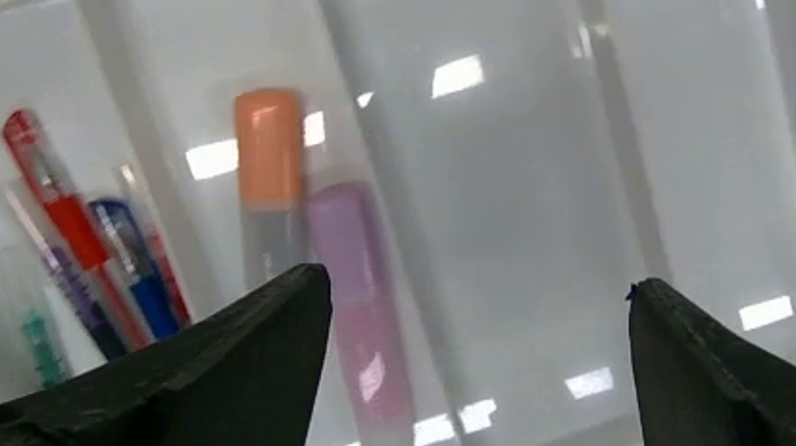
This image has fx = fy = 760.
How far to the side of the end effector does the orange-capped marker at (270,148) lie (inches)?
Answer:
left 3.4
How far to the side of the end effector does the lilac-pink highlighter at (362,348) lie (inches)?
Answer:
left 2.2
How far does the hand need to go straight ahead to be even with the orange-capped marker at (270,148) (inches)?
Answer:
4.7
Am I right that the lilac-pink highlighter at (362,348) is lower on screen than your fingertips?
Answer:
yes
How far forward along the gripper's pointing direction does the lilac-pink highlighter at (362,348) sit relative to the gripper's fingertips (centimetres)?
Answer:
7.4
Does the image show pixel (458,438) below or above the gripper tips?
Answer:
below
